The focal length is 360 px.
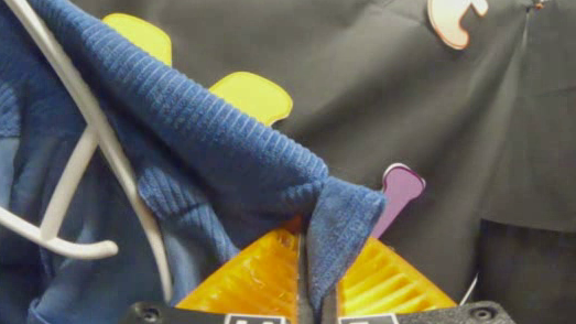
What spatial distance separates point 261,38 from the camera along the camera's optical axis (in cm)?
57.2

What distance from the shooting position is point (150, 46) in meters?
0.505

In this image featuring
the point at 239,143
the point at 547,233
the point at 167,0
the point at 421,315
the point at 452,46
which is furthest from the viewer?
the point at 452,46

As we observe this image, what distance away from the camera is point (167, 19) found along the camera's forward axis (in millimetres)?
512

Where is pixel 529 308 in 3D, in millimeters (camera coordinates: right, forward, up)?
(498, 585, -410)

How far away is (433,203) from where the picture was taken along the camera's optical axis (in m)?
0.741

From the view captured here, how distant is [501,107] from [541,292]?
561mm

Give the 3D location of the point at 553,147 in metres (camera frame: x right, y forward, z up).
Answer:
(0.608, 0.658, -0.003)

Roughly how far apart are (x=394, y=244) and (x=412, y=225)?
0.202 ft

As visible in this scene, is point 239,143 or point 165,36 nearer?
point 239,143

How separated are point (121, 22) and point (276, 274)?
1.754ft

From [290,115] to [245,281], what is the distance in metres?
0.516

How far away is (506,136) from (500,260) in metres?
0.371

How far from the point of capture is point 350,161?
0.654m

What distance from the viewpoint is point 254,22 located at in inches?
22.24

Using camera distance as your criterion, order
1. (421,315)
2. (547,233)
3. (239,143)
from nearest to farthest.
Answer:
(421,315)
(239,143)
(547,233)

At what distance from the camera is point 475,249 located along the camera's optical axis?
802mm

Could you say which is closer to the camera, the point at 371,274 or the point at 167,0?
the point at 371,274

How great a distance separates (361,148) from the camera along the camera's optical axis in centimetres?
66.2

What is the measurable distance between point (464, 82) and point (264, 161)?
78.6cm

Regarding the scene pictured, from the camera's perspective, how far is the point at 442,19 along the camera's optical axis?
0.712 metres

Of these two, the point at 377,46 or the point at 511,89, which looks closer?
the point at 377,46

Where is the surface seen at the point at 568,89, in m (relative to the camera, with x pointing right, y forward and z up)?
(0.696, 0.663, 0.154)
